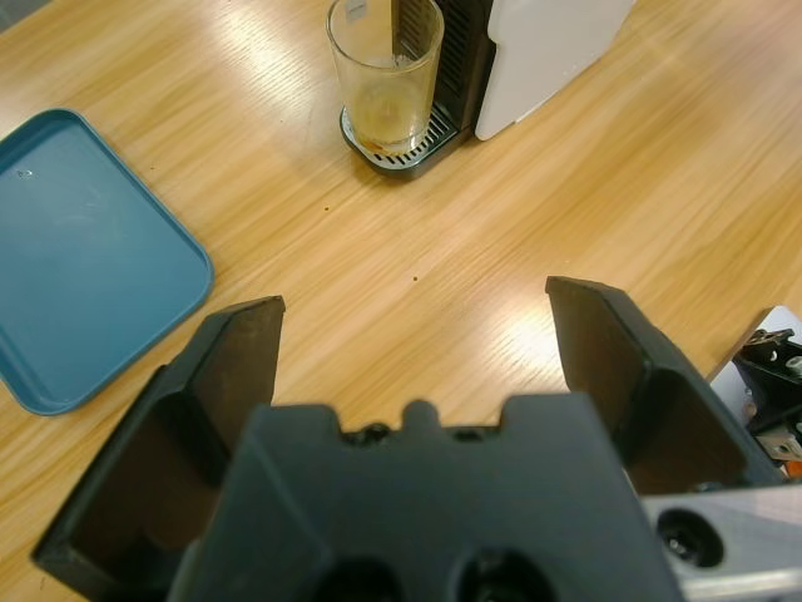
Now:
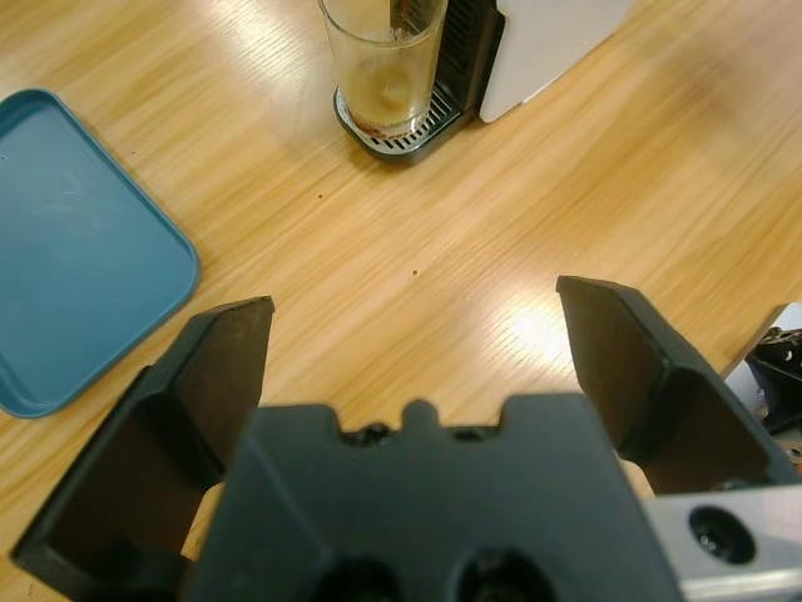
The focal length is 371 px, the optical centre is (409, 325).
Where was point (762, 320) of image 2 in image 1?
[749, 322]
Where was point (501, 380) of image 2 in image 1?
[498, 381]
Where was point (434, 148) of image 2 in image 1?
[432, 164]
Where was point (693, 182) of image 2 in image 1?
[679, 193]
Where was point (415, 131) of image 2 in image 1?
[415, 147]
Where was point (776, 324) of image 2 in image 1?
[762, 326]
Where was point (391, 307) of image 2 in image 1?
[393, 311]
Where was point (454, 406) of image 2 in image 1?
[452, 407]
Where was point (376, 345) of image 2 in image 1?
[378, 347]
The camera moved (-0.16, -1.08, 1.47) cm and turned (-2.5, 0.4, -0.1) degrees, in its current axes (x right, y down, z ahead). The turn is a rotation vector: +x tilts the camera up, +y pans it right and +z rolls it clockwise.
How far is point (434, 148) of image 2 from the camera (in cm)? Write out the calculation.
Match in image 1: (432, 164)
Lens distortion: small
With the camera's turn undone = (432, 164) rotated by (2.5, -0.4, 0.1) degrees = (430, 144)
Disparity in x = 430 − 434 = -4 px, too small to triangulate
Depth by eye ≈ 30.2 cm
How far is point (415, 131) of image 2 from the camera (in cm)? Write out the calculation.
Match in image 1: (415, 147)
Lens distortion: small
With the camera's turn undone = (415, 147) rotated by (2.5, -0.4, 0.1) degrees = (413, 127)
Disparity in y = 127 − 131 = -4 px, too small to triangulate
Depth by eye ≈ 28.2 cm
